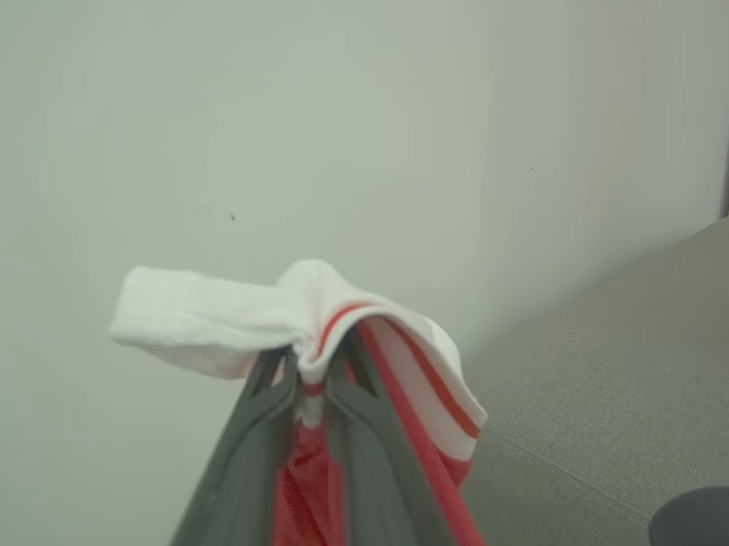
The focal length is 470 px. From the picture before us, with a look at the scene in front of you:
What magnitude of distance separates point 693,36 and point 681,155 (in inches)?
10.63

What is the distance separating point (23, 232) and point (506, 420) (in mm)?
564

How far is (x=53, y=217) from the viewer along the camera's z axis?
432 mm

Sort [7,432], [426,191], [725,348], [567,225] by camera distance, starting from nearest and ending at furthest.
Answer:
[7,432], [725,348], [426,191], [567,225]

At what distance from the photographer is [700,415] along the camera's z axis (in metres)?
0.49

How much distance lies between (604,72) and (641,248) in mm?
462

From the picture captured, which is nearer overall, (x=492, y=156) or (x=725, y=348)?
(x=725, y=348)

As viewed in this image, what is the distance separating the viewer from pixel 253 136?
0.55 m

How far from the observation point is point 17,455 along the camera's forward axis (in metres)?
0.44

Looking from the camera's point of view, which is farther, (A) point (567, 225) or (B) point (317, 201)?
(A) point (567, 225)

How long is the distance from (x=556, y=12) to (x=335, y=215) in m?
0.53

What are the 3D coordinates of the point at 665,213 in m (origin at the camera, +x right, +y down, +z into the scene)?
(0.755, -0.149, 1.242)

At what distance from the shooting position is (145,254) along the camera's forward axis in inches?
19.47

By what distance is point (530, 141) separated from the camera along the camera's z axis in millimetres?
862

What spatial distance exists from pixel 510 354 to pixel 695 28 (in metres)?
0.94

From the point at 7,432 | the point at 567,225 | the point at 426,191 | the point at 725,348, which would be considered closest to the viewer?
the point at 7,432

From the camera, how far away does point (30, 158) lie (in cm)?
41.2

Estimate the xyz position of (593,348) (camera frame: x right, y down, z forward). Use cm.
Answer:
(30.6, 10.1, 64.3)

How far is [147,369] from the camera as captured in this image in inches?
20.26

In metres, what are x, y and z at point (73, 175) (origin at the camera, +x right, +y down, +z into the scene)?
(-0.292, -0.101, 0.438)

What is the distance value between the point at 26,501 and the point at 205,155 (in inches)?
17.60

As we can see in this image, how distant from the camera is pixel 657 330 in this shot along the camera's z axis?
65.5cm
